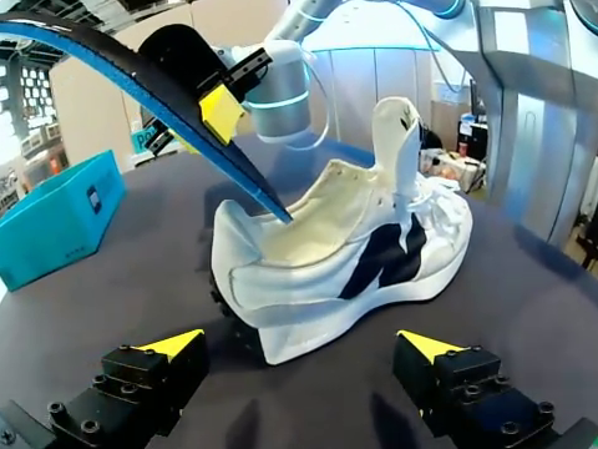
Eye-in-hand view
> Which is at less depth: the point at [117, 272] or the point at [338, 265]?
It's the point at [338, 265].
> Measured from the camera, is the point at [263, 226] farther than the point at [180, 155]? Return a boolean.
false
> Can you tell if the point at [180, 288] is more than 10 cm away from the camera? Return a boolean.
true
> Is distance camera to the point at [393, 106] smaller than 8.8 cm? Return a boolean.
false
